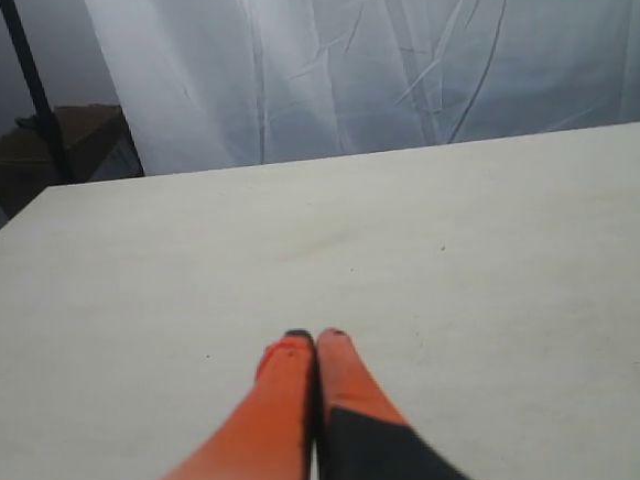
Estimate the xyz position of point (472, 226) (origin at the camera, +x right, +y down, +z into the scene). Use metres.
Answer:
(0.139, -0.013, 0.499)

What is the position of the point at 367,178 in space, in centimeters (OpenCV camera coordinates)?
(5.3, -6.9, 60.9)

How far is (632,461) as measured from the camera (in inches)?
11.45

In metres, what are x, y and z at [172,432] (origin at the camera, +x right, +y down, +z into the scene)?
(-0.091, 0.118, 0.339)

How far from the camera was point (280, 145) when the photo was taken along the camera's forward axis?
0.796 m

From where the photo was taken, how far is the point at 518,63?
2.408ft

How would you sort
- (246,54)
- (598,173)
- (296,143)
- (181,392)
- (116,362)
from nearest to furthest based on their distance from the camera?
1. (181,392)
2. (116,362)
3. (598,173)
4. (246,54)
5. (296,143)

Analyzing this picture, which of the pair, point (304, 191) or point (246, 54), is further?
point (246, 54)

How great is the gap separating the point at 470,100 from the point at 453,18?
0.116 metres

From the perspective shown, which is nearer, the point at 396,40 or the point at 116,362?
the point at 116,362

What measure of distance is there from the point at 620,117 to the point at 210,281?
0.626m

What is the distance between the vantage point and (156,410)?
0.355 meters

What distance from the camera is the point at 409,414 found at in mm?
331

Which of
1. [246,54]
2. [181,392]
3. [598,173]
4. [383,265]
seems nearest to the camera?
[181,392]

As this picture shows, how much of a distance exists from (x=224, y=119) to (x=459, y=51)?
337 millimetres

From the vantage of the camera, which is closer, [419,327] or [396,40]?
[419,327]

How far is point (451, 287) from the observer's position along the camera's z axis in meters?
0.428

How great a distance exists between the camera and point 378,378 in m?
0.358

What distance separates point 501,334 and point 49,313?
362mm

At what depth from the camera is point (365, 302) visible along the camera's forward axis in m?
0.424

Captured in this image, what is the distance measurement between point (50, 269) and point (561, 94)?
674 millimetres

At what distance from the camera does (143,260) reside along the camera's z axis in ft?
1.691

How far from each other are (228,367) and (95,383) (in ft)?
0.307
